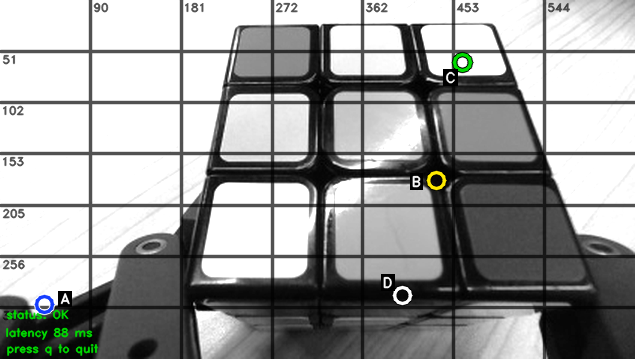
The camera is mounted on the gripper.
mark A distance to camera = 9.6 centimeters.
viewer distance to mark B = 6.0 centimeters.
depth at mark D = 4.8 centimeters.
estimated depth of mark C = 6.7 centimeters.
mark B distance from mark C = 2.7 centimeters.
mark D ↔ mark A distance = 10.7 centimeters.
